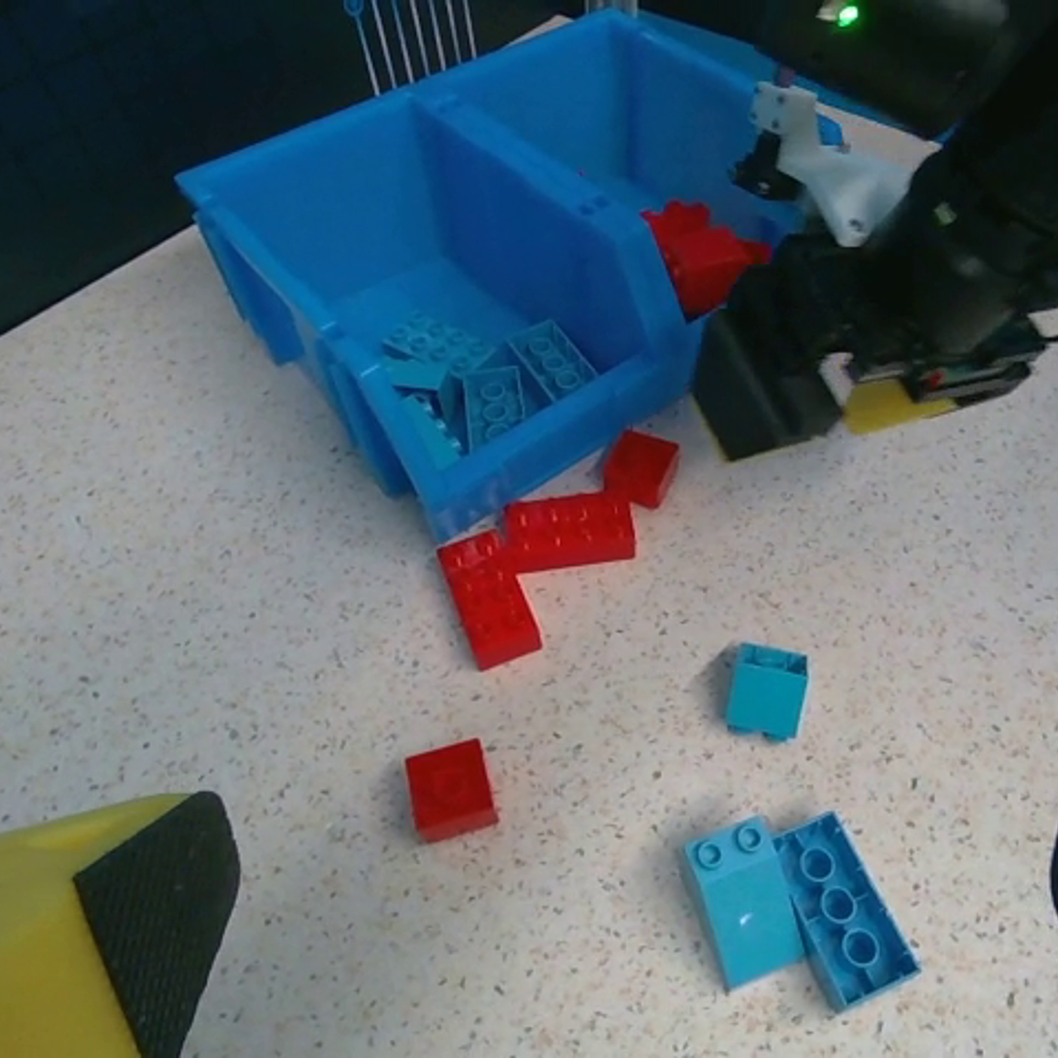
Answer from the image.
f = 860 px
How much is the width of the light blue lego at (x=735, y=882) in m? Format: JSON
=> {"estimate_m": 0.033}
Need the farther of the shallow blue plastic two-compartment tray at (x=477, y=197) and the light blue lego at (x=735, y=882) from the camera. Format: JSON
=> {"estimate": "shallow blue plastic two-compartment tray"}
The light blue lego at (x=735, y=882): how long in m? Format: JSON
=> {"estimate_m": 0.056}
